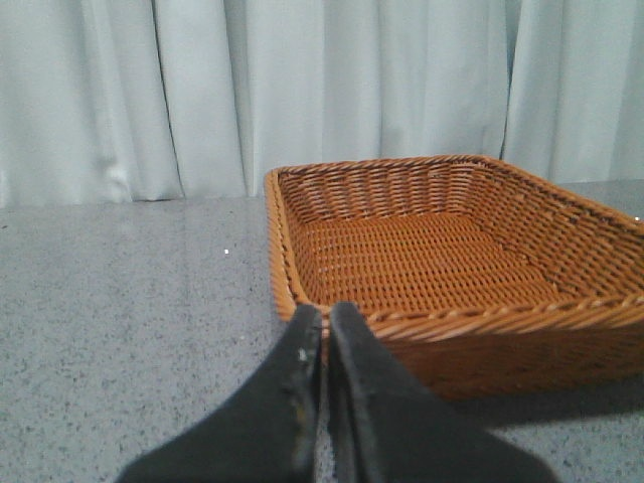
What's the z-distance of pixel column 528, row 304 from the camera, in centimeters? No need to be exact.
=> About 22cm.
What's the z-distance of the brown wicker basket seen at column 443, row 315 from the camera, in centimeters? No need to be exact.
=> About 21cm.
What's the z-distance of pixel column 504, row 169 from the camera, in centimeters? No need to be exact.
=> About 48cm.
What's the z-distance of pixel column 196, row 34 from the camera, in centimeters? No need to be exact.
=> About 57cm.
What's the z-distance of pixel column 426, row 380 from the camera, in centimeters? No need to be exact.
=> About 24cm.
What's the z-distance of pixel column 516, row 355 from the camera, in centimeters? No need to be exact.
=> About 23cm.
